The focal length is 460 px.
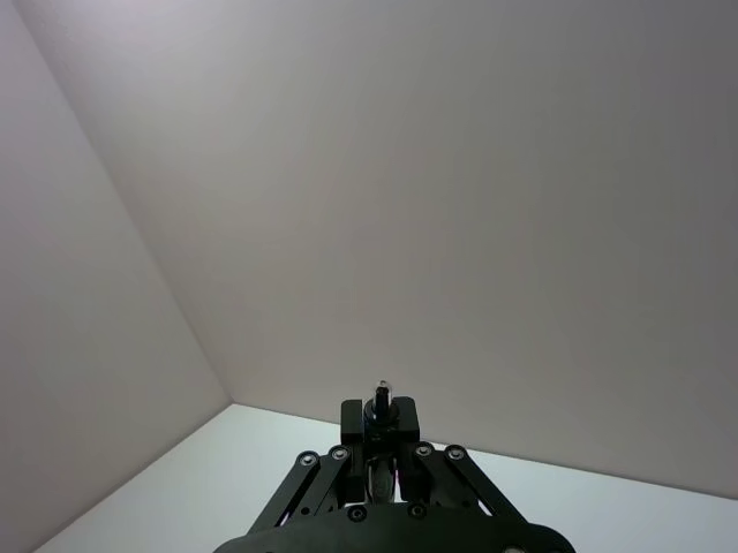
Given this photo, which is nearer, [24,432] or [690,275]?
[690,275]

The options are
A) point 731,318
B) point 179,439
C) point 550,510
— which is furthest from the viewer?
point 179,439

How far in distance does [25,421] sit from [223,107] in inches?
24.67

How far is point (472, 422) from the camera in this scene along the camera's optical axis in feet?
1.84

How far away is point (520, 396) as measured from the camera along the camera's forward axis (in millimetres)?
494

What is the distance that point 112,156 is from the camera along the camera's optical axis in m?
0.82

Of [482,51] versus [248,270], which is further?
[248,270]

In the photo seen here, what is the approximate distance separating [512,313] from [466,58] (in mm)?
240

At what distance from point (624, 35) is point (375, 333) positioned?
415mm

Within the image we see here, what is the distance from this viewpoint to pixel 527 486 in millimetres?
494

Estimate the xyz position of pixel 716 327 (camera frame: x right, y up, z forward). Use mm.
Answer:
(264, -38, 339)

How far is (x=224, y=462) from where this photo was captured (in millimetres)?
782

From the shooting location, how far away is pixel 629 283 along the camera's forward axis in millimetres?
365

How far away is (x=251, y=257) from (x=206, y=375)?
0.40 meters

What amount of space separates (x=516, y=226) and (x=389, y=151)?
0.475ft

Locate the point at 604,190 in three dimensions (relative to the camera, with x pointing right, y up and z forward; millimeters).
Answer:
(182, 66, 344)

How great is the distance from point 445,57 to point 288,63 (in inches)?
7.32

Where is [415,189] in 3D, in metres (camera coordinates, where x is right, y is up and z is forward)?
(0.050, 0.088, 0.454)

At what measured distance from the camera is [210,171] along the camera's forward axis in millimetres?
653

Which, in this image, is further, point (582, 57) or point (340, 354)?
point (340, 354)

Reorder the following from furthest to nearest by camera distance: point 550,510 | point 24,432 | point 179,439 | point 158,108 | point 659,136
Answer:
point 179,439 → point 24,432 → point 158,108 → point 550,510 → point 659,136

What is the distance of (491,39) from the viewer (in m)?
0.34

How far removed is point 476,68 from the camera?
14.25 inches
